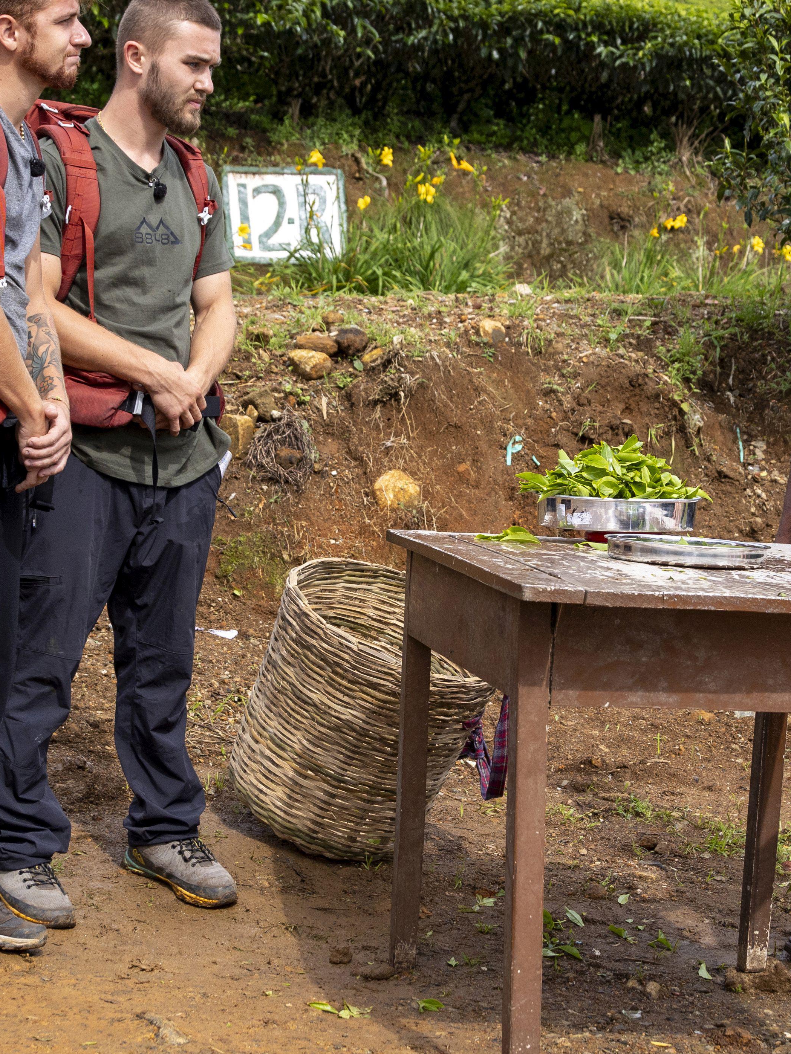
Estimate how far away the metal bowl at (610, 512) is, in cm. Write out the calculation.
Edges: (542, 513), (695, 517)
True span ≈ 34.1 cm
Span in pixels = √((695 - 542)² + (517 - 513)²) = 153 px
Focal length ≈ 1530 px
Depth = focal length · true span / span in pixels = 1530 · 34.1 / 153 = 341.0 cm
